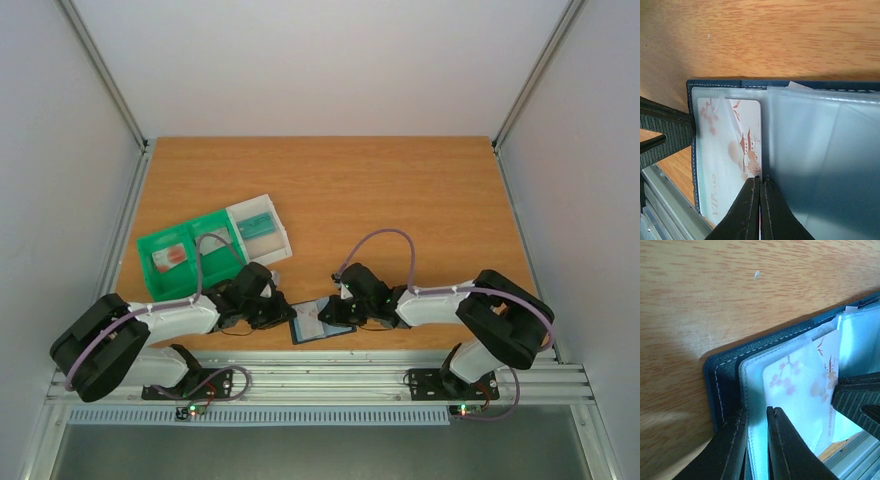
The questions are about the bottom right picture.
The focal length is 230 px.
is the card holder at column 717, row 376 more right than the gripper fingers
no
